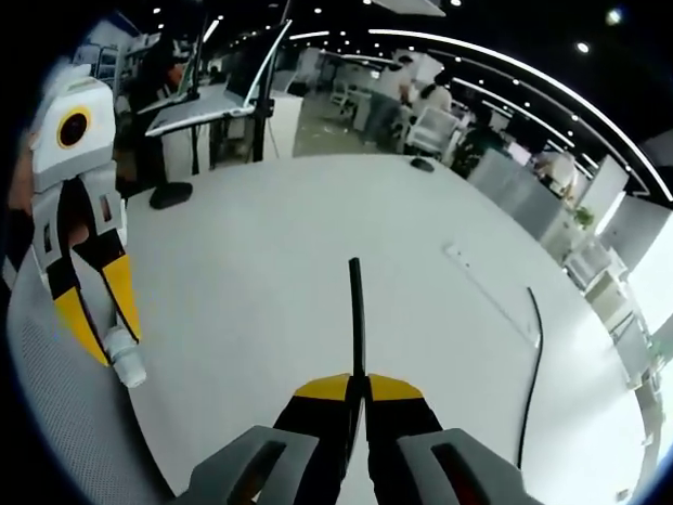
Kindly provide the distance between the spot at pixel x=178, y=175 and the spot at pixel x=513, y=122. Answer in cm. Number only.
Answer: 411.4
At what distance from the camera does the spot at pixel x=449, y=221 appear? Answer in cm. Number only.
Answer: 54.7
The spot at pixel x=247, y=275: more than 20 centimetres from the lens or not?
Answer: Yes.
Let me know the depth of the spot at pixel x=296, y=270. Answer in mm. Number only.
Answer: 325
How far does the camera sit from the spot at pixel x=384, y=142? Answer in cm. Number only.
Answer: 333.4
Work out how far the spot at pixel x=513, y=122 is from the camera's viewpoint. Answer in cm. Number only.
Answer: 222.5
